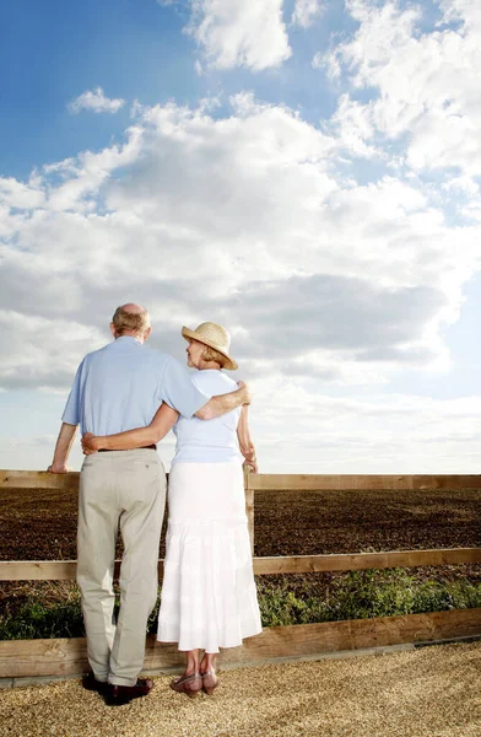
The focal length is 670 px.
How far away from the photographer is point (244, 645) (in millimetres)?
4551

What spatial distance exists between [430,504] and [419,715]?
101ft

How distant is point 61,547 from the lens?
18500 mm

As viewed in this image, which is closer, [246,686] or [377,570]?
[246,686]

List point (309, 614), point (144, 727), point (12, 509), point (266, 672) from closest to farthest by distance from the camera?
1. point (144, 727)
2. point (266, 672)
3. point (309, 614)
4. point (12, 509)

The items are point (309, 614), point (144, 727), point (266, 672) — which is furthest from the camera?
point (309, 614)

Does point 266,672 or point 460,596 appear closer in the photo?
point 266,672

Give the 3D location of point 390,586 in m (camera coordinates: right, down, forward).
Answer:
(1.27, 1.85, 5.67)

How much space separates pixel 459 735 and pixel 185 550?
1.78 meters

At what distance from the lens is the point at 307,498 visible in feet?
118

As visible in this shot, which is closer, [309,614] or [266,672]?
[266,672]

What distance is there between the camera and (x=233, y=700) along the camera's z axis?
12.8 ft

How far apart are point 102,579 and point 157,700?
2.63 feet

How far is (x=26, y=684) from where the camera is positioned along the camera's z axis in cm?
413

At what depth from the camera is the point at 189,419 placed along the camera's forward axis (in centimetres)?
386

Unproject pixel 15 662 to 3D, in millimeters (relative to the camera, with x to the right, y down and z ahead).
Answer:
(-1404, 1832, 4172)

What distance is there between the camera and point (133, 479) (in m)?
3.65

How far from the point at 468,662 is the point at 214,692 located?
1910 millimetres

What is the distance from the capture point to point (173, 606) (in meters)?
3.89

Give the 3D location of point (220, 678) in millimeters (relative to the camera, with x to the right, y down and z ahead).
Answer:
(-129, 1973, 4262)

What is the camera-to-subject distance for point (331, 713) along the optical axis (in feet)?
12.5

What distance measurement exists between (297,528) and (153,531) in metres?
21.1

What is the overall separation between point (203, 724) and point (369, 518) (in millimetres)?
24904
